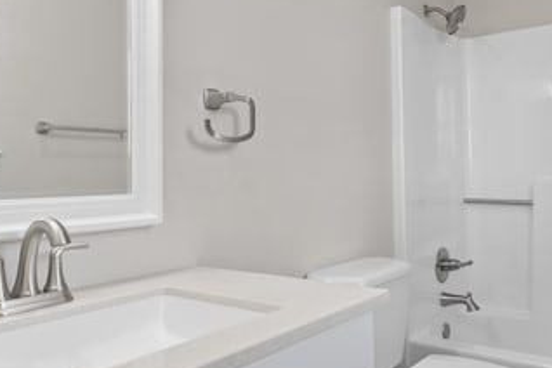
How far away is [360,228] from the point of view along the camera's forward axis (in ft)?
6.73

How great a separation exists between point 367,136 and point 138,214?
1.12 metres

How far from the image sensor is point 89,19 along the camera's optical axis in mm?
1223

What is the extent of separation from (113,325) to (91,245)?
0.19 m

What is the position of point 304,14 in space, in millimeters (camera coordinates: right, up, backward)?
(98, 560, -1800)

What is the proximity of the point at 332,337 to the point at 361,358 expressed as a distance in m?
0.13

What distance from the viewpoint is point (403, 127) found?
227 cm

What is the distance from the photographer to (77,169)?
1.18 metres

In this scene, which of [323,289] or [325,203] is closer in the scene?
[323,289]

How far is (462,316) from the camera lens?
2.56 meters

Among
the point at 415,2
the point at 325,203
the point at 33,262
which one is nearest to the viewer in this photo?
the point at 33,262

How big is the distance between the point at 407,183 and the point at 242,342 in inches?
64.2

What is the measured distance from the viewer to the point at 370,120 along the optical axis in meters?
2.14

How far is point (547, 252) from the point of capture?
247 centimetres

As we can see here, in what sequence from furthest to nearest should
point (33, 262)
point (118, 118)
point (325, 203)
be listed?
point (325, 203) → point (118, 118) → point (33, 262)

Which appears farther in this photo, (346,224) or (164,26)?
(346,224)

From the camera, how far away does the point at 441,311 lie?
2.45 metres

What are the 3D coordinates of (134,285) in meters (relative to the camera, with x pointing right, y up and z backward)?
(-0.30, -0.22, -1.19)

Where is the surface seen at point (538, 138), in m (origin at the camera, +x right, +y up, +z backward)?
(1.28, 0.22, -2.58)

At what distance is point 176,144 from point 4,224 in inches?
17.8

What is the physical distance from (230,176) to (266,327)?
71cm

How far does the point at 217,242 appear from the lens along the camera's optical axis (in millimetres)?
1466
